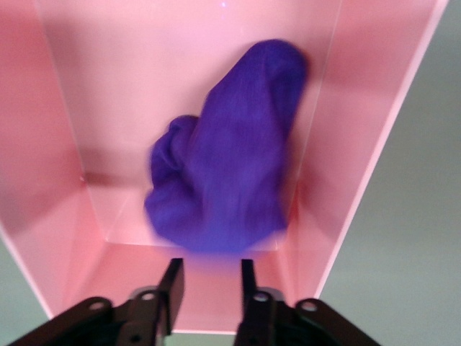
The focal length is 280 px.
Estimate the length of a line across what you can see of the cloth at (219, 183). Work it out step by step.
Real size ≈ 15.7 cm
Edges: (210, 253), (236, 64)
Size in the image = √((236 − 210)² + (253 − 64)²) = 191 px
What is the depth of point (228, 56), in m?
0.220
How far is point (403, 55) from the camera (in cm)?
13.2
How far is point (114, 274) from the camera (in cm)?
31.2
